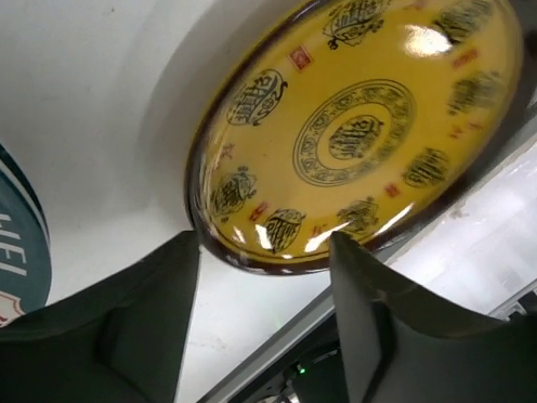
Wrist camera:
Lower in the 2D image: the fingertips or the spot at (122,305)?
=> The spot at (122,305).
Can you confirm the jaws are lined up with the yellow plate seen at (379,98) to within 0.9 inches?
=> Nope.
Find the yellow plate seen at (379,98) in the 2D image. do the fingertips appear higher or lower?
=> Lower.
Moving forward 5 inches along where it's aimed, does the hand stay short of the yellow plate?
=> Nope.
